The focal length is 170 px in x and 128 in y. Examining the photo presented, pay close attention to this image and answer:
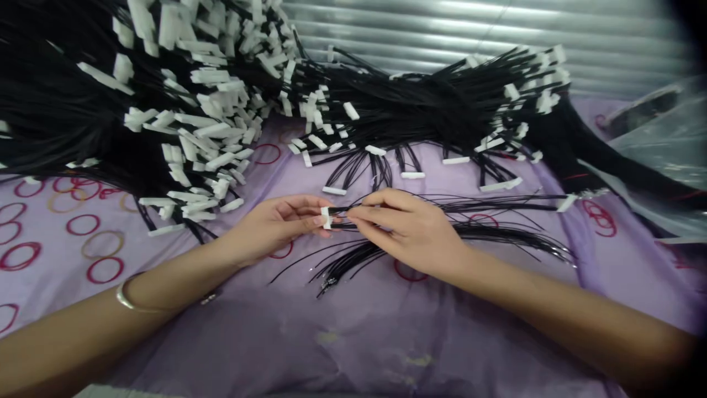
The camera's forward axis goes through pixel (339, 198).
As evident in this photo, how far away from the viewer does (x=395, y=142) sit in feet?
0.86

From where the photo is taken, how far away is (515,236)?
223 millimetres

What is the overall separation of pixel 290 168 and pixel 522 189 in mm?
336

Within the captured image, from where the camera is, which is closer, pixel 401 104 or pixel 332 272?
pixel 332 272

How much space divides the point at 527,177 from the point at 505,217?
0.315 feet

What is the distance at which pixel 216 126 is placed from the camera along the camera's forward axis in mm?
170

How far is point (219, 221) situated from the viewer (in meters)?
0.22

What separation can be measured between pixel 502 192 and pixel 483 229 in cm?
8.4

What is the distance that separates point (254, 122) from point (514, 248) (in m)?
0.40

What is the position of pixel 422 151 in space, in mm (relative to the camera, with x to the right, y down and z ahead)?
(127, -97, 268)

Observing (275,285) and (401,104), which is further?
(401,104)

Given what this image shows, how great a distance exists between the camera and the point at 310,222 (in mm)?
181

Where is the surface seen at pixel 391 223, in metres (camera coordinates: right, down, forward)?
(0.043, 0.027, 0.145)

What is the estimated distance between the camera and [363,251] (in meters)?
0.21

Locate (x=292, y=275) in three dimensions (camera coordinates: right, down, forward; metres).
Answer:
(-0.053, 0.115, 0.197)

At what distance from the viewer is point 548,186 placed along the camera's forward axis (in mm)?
250

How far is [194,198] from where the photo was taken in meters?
0.18

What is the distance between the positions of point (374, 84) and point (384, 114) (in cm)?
7.4

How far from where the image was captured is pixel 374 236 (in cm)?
16.5

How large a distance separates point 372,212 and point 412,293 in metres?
0.14
